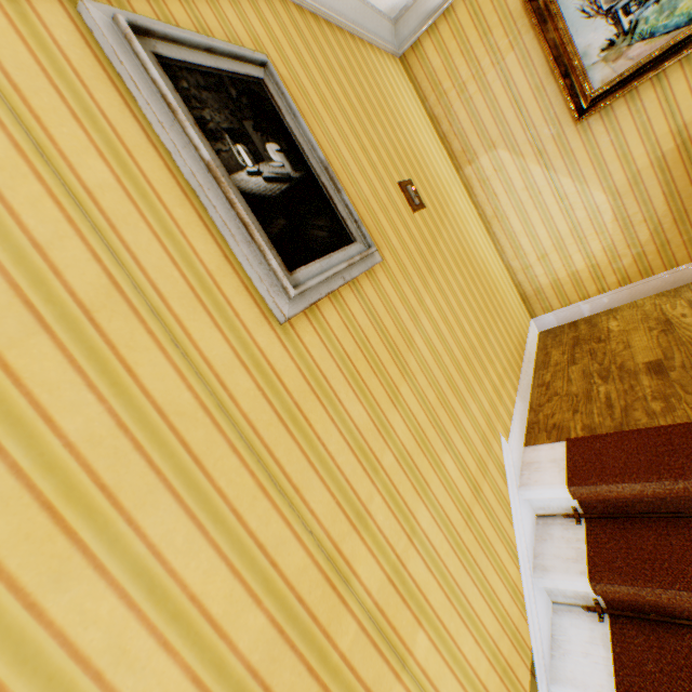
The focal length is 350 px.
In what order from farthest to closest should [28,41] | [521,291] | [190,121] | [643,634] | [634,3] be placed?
1. [521,291]
2. [634,3]
3. [643,634]
4. [190,121]
5. [28,41]

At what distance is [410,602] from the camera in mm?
1110

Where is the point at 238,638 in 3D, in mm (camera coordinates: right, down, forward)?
(-226, 615, 728)

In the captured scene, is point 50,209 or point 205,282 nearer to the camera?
point 50,209

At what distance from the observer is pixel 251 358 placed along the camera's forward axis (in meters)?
0.98

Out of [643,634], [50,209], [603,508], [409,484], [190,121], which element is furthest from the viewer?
[603,508]

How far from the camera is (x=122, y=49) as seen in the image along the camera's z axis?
3.14 feet

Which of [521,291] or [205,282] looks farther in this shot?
[521,291]

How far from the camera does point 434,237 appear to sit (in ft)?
7.70

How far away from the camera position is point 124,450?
2.27ft

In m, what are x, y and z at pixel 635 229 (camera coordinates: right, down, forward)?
(2.44, -0.98, 2.92)

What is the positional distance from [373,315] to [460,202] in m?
2.18

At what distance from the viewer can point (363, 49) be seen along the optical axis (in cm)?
256

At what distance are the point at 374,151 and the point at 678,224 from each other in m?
2.60

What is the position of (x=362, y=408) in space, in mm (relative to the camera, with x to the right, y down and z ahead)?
(61, 225, 1250)

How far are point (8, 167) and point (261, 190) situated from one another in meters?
0.66

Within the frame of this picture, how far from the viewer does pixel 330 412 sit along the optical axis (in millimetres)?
1128

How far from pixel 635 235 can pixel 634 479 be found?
90.9 inches

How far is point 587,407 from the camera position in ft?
7.38

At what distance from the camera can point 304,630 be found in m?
0.83

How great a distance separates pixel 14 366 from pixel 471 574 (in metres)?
1.62

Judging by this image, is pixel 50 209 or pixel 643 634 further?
pixel 643 634

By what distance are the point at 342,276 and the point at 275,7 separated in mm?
1554
